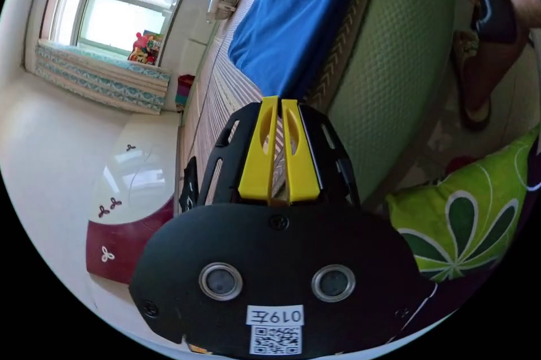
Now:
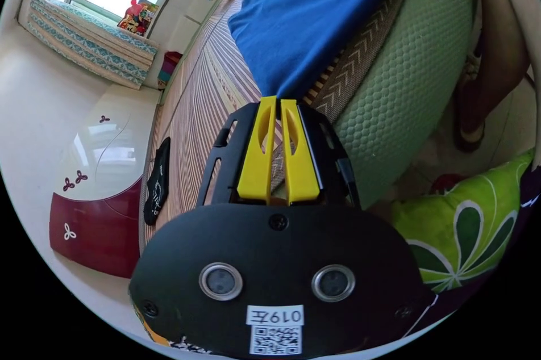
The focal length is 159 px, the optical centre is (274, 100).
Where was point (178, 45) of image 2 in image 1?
[189, 68]
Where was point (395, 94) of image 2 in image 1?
[360, 105]
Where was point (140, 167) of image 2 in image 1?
[171, 187]
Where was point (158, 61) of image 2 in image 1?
[172, 86]
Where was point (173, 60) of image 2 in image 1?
[187, 82]
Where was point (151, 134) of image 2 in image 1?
[177, 155]
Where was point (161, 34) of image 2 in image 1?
[170, 60]
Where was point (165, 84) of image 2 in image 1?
[183, 106]
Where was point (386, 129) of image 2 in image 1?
[356, 135]
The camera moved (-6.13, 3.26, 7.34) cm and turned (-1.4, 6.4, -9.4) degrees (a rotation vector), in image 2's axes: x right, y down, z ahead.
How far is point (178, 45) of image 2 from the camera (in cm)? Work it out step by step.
In image 1: (189, 68)
Lens distortion: too large to triangulate
Depth ≈ 276.3 cm
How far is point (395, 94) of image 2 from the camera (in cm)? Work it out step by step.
In image 1: (360, 105)
Lens distortion: too large to triangulate
Depth ≈ 19.6 cm
